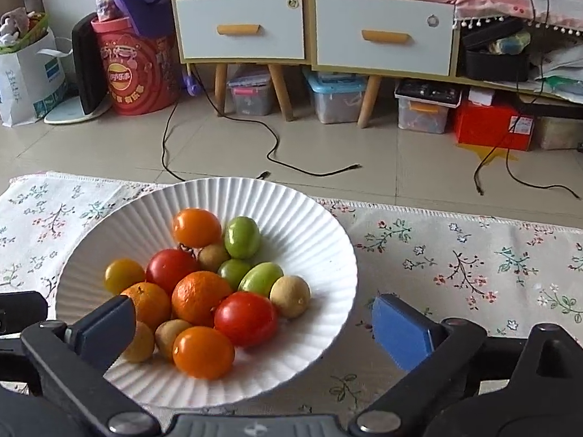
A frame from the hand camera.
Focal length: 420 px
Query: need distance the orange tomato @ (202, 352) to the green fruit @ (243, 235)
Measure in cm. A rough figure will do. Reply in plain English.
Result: It comes to 11 centimeters.
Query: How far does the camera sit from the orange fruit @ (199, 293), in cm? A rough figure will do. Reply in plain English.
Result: The orange fruit @ (199, 293) sits about 26 centimeters away.
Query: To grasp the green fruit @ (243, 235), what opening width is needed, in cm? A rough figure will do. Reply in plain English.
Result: I'd say 3 centimeters.
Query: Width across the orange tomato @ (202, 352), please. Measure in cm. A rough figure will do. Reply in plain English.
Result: I'd say 3 centimeters.
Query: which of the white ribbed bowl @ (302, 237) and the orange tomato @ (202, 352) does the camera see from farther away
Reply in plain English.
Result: Farther: the white ribbed bowl
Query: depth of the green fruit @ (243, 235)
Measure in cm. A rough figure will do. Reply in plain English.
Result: 30 centimeters.
